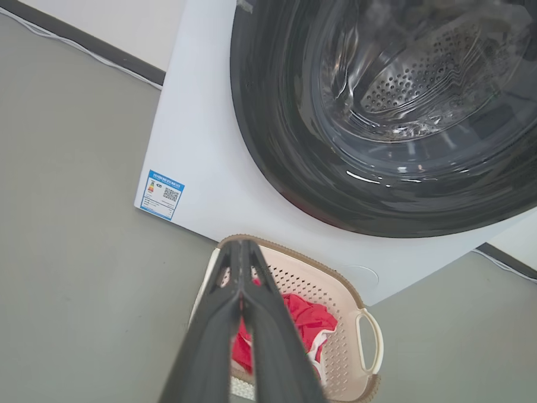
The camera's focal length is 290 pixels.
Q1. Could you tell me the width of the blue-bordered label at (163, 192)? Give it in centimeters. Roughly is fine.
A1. Maybe 7 cm.

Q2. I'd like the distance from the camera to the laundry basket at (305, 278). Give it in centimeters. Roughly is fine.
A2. Somewhere near 59 cm.

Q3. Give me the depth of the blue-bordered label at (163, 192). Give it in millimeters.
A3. 600 mm, roughly.

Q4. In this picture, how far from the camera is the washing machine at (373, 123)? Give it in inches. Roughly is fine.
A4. About 18 in.

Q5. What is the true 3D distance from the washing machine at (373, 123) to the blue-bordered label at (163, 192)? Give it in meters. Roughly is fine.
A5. Somewhere around 0.41 m.

